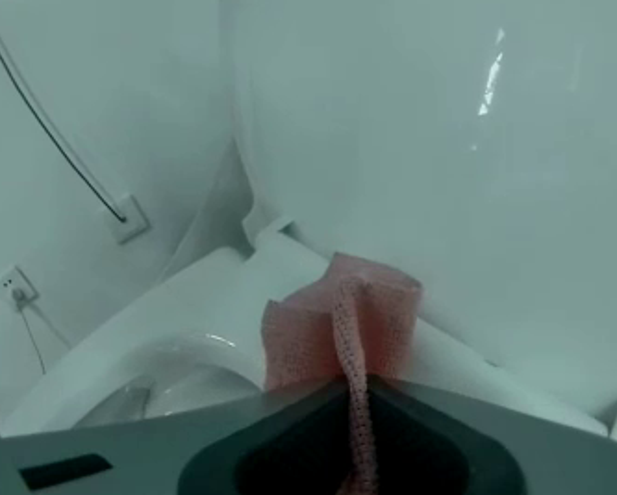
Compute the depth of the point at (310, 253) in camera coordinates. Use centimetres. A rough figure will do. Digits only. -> 19
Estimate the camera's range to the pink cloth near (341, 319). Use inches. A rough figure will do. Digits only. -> 4
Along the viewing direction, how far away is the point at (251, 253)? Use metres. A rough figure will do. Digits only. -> 0.25
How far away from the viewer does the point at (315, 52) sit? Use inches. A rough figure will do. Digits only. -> 6
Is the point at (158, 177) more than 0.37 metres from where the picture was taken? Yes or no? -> Yes.
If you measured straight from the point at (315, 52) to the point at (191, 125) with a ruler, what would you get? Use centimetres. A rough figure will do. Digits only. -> 62
